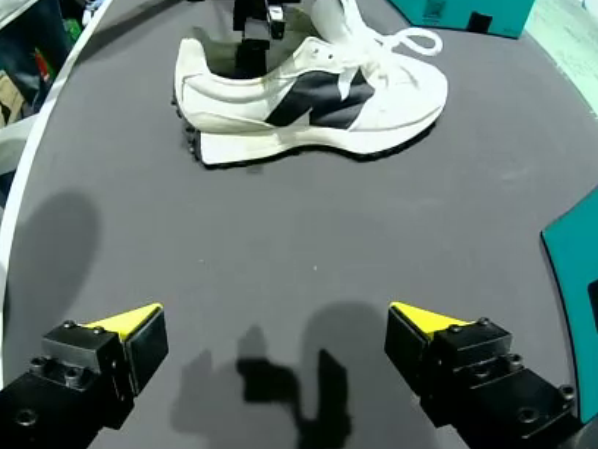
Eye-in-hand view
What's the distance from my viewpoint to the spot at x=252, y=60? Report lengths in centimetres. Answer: 24.8
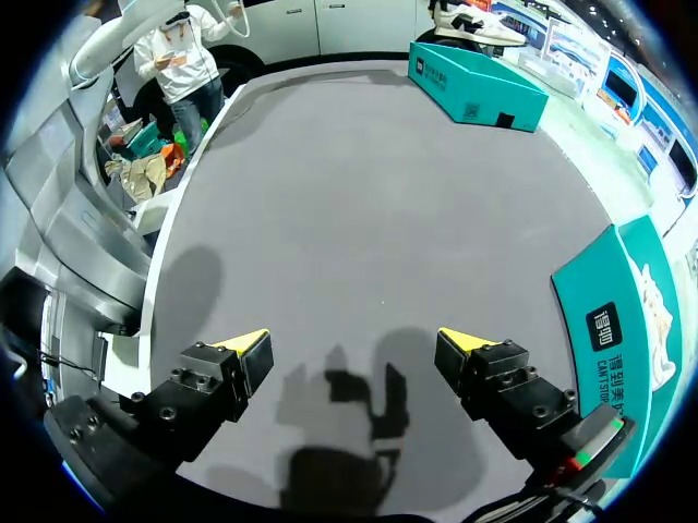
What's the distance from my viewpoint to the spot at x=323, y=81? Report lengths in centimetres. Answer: 61.4
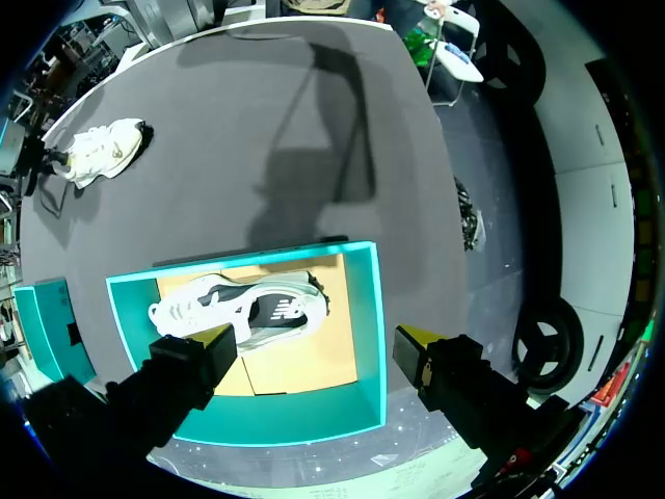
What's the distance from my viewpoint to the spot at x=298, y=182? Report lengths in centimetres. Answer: 36.6
